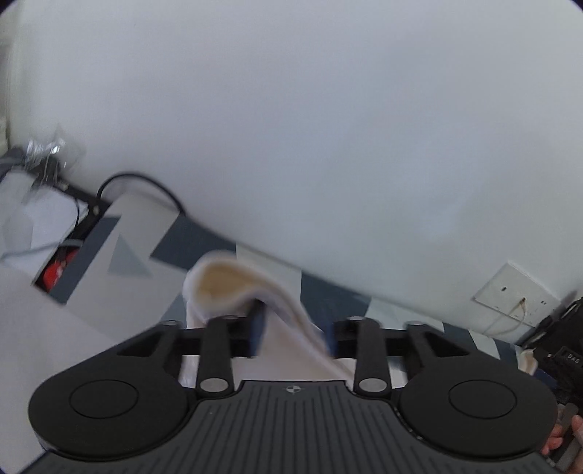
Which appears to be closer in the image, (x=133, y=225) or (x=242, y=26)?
(x=242, y=26)

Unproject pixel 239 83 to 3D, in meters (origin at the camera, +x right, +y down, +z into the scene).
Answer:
(-0.056, -0.165, 0.250)

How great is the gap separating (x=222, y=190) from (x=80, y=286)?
0.206 m

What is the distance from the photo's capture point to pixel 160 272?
0.278 metres

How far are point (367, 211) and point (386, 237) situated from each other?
4.9 centimetres

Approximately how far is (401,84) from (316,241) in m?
0.223

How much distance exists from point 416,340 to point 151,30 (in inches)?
14.26

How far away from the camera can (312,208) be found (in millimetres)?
332

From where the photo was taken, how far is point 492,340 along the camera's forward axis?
0.415m

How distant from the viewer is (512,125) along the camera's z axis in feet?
0.753

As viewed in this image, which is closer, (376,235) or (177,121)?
(177,121)

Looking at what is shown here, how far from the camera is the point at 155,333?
8.2 cm

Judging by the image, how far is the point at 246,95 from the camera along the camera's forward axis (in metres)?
0.258

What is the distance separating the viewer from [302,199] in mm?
326

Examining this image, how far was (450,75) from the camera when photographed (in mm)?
216

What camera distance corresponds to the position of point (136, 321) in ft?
0.741

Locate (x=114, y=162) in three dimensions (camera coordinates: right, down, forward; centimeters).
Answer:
(-24.8, -10.8, 31.0)

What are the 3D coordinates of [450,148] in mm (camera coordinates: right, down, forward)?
(184, -106, 265)

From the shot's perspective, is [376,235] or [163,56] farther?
[376,235]

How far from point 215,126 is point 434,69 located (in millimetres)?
251

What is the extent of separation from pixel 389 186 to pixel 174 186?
0.270 m
